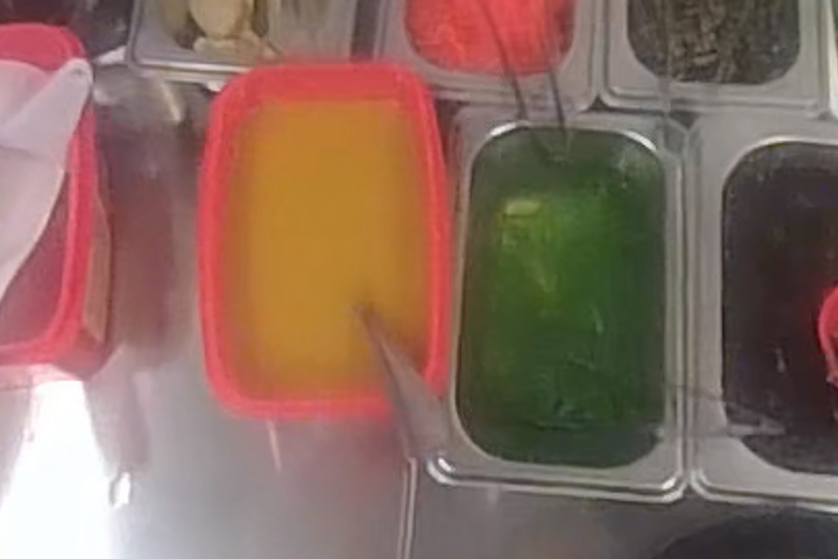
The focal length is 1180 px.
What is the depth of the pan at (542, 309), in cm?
53.6
